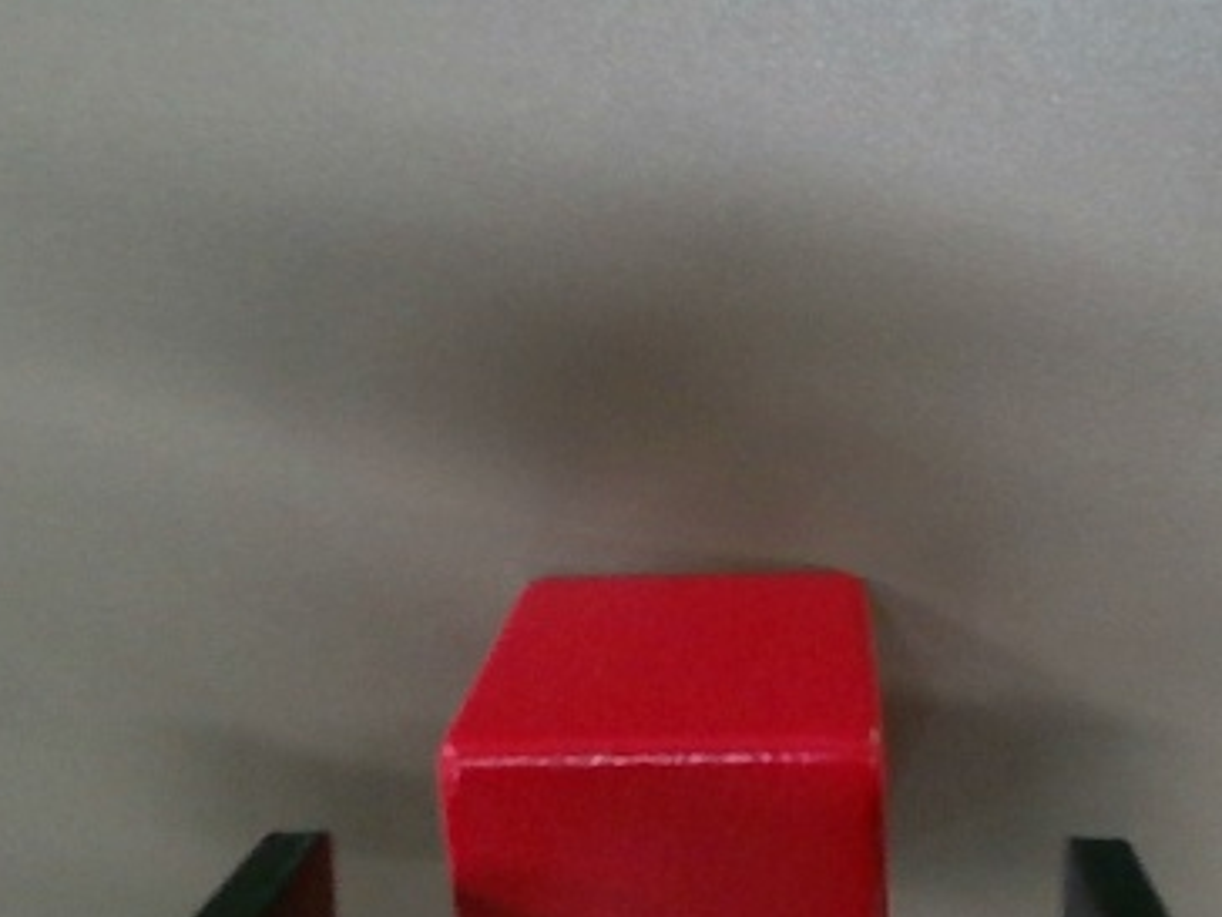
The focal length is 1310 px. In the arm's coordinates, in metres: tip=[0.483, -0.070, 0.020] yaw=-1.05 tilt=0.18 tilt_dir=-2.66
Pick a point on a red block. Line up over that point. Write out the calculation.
Red block: at (673, 854)
Where the gripper would land: (700, 872)
Gap right in the picture ~ -0.001 m
Gap up in the picture ~ 0.017 m
Picture right, in the arm's axes = (cos(yaw), sin(yaw)) = (cos(-1.05), sin(-1.05)) = (0.498, -0.867)
Picture up, in the arm's axes = (-sin(yaw), cos(yaw)) = (0.867, 0.498)
Move = gap right * picture right + gap up * picture up = -0.001 * (0.498, -0.867) + 0.017 * (0.867, 0.498) = (0.014, 0.009) m
New position = tip + move = (0.483, -0.070) + (0.014, 0.009) = (0.497, -0.061) m
Distance to move = sqrt(0.014**2 + 0.009**2) = 0.017 m
Already lined up (within 0.02 m)? 0.017 < 0.02, so yes
